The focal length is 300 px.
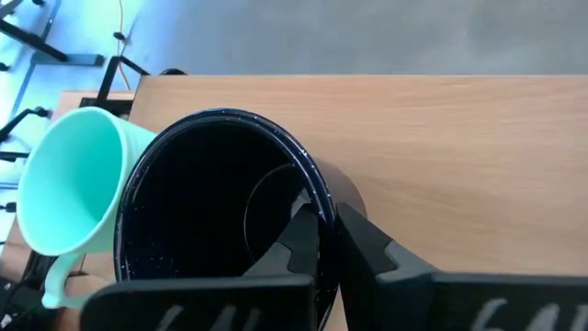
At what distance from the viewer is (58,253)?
157 mm

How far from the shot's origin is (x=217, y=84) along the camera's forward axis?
0.270 m

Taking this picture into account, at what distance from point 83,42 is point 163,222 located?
8.475 ft

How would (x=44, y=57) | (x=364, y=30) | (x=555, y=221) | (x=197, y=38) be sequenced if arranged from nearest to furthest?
(x=555, y=221), (x=364, y=30), (x=197, y=38), (x=44, y=57)

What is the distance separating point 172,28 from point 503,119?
1.995 m

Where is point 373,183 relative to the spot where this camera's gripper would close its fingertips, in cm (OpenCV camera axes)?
(4.0, -0.8, 9.4)

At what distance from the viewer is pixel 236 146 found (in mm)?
138

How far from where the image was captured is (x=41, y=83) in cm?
213.2

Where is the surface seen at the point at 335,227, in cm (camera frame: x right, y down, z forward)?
(1.1, 1.8, 9.0)

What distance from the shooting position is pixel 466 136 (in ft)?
0.628

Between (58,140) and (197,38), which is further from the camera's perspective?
(197,38)

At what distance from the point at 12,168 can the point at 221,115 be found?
8.563 feet

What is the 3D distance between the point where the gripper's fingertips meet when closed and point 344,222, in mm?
22

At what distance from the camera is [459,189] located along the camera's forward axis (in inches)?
7.30

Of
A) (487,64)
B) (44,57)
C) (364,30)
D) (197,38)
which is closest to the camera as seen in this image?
(487,64)

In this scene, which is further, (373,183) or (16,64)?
(16,64)

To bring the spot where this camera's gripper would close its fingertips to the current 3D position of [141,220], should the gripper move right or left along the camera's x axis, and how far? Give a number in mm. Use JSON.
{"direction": "left", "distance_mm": 79}

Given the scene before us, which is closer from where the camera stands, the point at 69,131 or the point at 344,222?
the point at 344,222

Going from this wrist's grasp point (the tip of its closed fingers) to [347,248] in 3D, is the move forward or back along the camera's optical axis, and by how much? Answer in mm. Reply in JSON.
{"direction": "back", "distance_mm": 32}

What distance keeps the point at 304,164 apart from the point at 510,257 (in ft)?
0.486

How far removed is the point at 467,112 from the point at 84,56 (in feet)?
8.307

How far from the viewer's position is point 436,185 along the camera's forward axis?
19.0 cm

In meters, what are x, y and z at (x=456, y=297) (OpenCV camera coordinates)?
(0.018, 0.015, 0.035)

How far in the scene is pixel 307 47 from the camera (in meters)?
1.399

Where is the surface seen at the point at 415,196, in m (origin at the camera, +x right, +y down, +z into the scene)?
(0.075, 0.018, 0.192)

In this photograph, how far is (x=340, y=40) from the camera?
134.7cm

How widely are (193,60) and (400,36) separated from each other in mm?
1083
